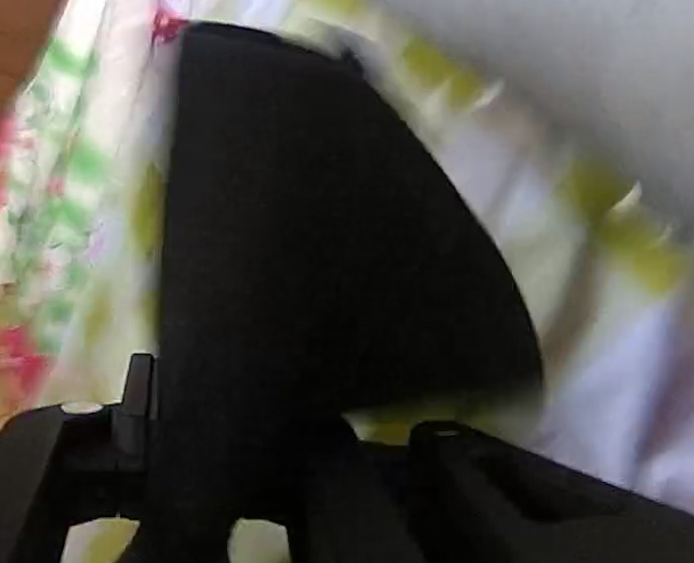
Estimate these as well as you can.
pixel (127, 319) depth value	47 centimeters
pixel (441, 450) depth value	9 centimeters
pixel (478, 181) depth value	24 centimeters
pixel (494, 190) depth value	23 centimeters
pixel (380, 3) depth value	20 centimeters
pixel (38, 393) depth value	60 centimeters
